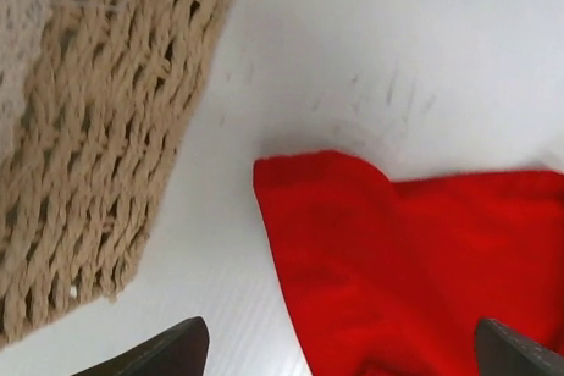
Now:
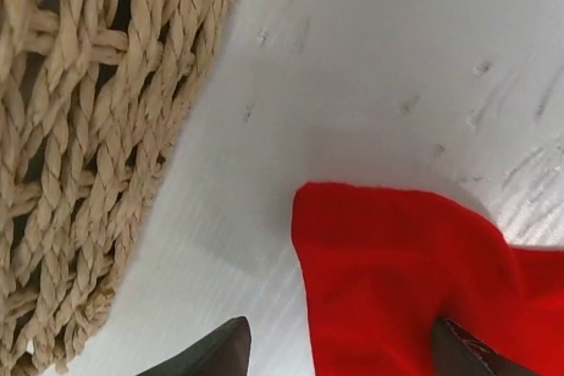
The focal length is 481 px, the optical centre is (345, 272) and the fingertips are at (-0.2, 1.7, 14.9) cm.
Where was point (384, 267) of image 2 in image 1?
[315, 202]
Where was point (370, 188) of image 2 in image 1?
[298, 155]
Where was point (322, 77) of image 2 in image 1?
[264, 95]
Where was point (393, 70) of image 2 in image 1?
[304, 86]
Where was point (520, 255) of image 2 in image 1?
[397, 185]
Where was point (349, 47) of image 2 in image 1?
[277, 77]
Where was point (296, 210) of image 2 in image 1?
[255, 176]
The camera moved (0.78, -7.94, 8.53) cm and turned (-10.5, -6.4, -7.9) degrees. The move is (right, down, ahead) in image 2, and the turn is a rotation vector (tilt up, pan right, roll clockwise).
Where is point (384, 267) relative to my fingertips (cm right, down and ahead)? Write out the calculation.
Match in image 1: (315, 202)
Lens distortion: small
Without the rotation = (315, 202) rotated by (10.5, 6.4, 7.9) degrees = (385, 109)
Disparity in y = 109 - 267 = -158 px
Pixels from centre = 109 - 272 = -163 px
Depth = (focal length × move down - pixels from centre × move ahead) / disparity = (481 × (-7.94) - (-163) × 8.53) / (-158) = (-3819.14 - (-1390.39)) / (-158) = -2428.75 / (-158) = 15.4 cm
Right of the camera = (x - centre x) × depth / focal length = (384 - 345) × 15.4 / 481 = 1.2 cm
Down from the camera = (y - centre y) × depth / focal length = (267 - 272) × 15.4 / 481 = -0.2 cm
Offset = (right, down, depth) - fingertips = (1.2, -0.2, 15.4) - (-0.2, 1.7, 14.9) = (1.4, -1.9, 0.5) cm
Would the fingertips close on that exact spot? no
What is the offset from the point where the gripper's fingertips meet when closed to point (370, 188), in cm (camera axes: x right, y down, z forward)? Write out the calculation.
Match in image 1: (298, 155)
Lens distortion: small
Without the rotation = (298, 155) rotated by (10.5, 6.4, 7.9) degrees = (374, 55)
Disparity in y = 55 - 188 = -133 px
Pixels from centre = 55 - 272 = -217 px
Depth = (focal length × move down - pixels from centre × move ahead) / disparity = (481 × (-7.94) - (-217) × 8.53) / (-133) = (-3819.14 - (-1851.01)) / (-133) = -1968.13 / (-133) = 14.8 cm
Right of the camera = (x - centre x) × depth / focal length = (370 - 345) × 14.8 / 481 = 0.8 cm
Down from the camera = (y - centre y) × depth / focal length = (188 - 272) × 14.8 / 481 = -2.6 cm
Offset = (right, down, depth) - fingertips = (0.8, -2.6, 14.8) - (-0.2, 1.7, 14.9) = (1.0, -4.3, -0.1) cm
Would the fingertips close on that exact spot? no
